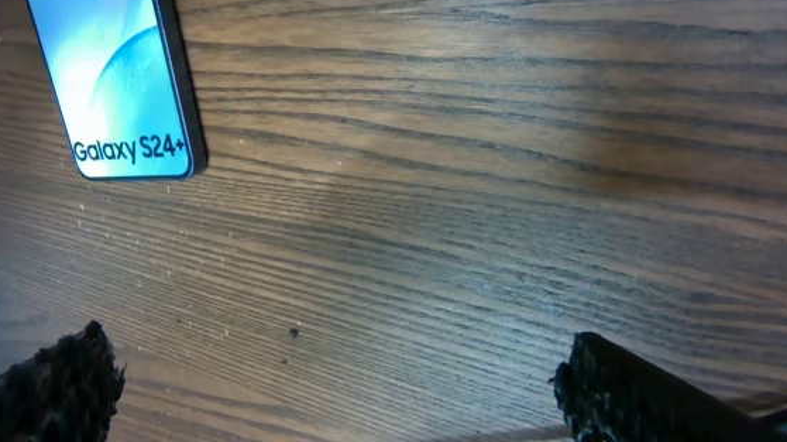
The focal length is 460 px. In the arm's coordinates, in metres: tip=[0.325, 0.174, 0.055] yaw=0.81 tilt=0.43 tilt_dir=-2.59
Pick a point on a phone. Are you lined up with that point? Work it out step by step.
Phone: at (103, 10)
Spot straight below the gripper: (429, 236)
Offset right in the image ≈ -0.129 m
Offset up in the image ≈ 0.070 m
Image right, in the arm's axes = (cos(yaw), sin(yaw)) = (cos(0.81), sin(0.81)) = (0.689, 0.724)
Image up, in the arm's axes = (-sin(yaw), cos(yaw)) = (-0.724, 0.689)
Move = offset right × image right + offset up × image up = -0.129 × (0.689, 0.724) + 0.070 × (-0.724, 0.689) = (-0.140, -0.045) m
Goal = tip + move = (0.325, 0.174) + (-0.140, -0.045) = (0.185, 0.129) m
Distance to move = √((-0.140)² + (-0.045)²) = 0.147 m
Lined up (within 0.02 m)? 0.147 ≥ 0.02, so no
